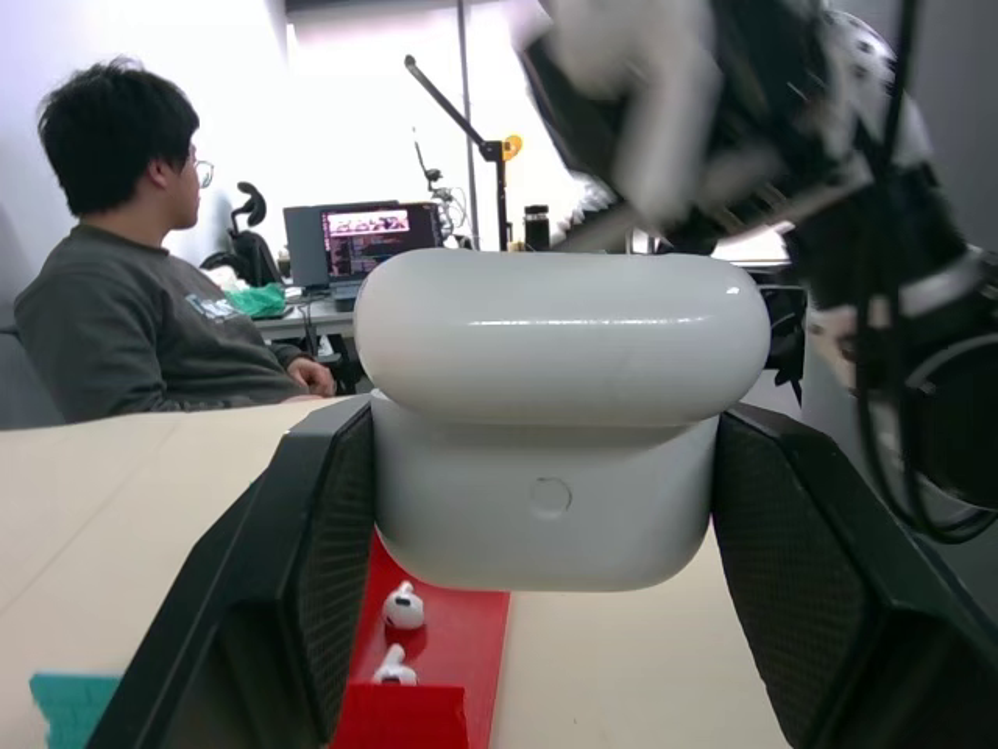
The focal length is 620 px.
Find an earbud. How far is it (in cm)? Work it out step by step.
Position in the image: (403, 607)
Opposite edges: (403, 584), (403, 629)
Size in pixels = 629 − 584 = 45 px
Physical size ≈ 2.2 cm
Depth = focal length × physical size / size in pixels = 620 × 2.2 / 45 = 30.3 cm
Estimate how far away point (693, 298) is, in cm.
7.6
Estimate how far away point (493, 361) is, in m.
0.075
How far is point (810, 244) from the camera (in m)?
0.235
